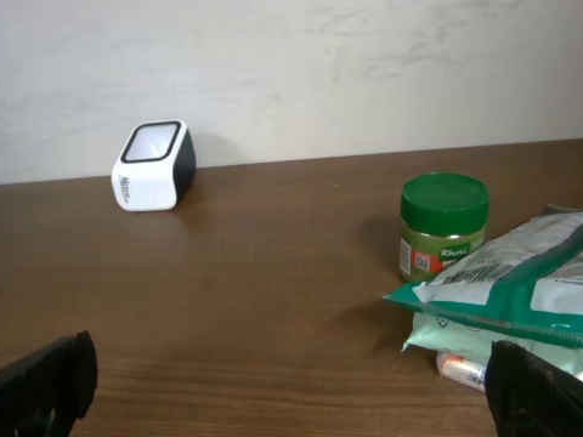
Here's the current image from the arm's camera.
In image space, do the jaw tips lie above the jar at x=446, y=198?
No.
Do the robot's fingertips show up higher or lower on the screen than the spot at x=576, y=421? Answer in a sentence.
The robot's fingertips are higher in the frame.
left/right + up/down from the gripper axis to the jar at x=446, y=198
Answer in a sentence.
The in-plane displacement from the gripper axis to the jar at x=446, y=198 amounts to 12.7 centimetres right and 4.3 centimetres down.
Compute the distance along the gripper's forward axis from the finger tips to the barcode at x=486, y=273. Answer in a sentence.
Only counting the approach direction, the barcode at x=486, y=273 is forward of the fingertip plane by 12.6 centimetres.
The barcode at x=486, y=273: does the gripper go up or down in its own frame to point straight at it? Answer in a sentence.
To aim directly at the barcode at x=486, y=273, the end effector must shift, in its own frame, down.
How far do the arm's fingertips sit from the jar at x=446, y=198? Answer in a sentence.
From the end effector fingertips to the jar at x=446, y=198 it is 25.2 centimetres.
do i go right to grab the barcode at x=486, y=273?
Yes.
